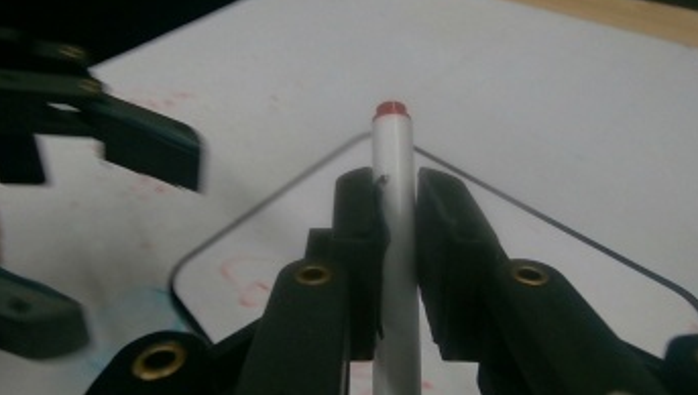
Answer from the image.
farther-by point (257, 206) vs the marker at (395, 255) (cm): 17.0
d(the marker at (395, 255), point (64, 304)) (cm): 8.1
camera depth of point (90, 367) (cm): 20.7
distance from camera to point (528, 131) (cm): 27.3
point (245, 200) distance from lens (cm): 26.8
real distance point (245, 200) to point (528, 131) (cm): 18.0
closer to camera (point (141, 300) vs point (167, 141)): point (167, 141)
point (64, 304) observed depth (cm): 10.7
